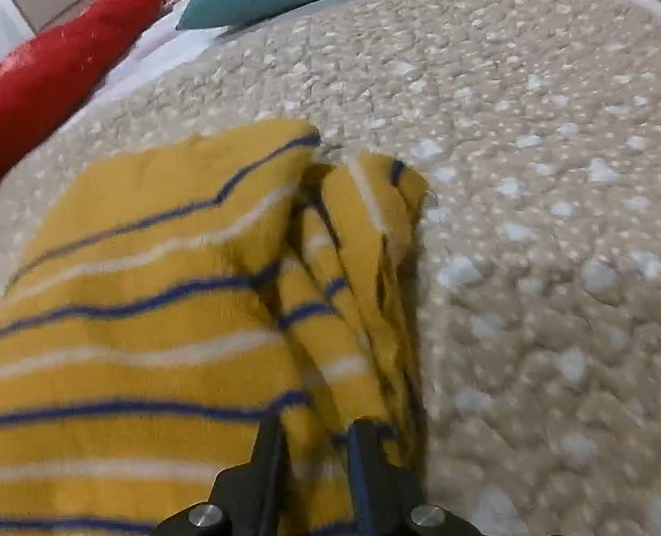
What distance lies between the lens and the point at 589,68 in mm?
234

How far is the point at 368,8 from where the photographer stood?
1.355ft

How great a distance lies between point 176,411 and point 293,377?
0.125ft

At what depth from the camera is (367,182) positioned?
18.2cm

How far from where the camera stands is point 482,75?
0.868 ft

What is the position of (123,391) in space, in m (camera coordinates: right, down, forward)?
(-0.068, 0.039, 0.127)

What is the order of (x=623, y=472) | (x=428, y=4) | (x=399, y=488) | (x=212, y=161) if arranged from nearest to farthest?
(x=399, y=488)
(x=623, y=472)
(x=212, y=161)
(x=428, y=4)

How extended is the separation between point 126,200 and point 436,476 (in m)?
0.179

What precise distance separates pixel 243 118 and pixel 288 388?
26.8 cm

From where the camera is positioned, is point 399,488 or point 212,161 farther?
point 212,161

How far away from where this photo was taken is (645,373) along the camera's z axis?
120mm

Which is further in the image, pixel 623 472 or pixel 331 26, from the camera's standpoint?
pixel 331 26

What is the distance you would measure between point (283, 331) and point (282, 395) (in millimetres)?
23

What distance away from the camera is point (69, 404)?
12.8 cm

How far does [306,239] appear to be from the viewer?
0.161m

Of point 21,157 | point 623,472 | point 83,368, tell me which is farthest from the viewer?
point 21,157

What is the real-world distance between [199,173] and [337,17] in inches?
13.05

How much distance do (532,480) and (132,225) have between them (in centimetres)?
18.0

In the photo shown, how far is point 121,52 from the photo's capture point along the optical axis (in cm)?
79.4

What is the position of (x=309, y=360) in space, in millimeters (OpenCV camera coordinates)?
(-6, 28, 129)

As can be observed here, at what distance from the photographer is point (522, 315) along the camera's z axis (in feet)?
0.499

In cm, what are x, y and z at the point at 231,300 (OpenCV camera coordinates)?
(-3.1, 1.0, 13.5)

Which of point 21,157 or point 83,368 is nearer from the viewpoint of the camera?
point 83,368
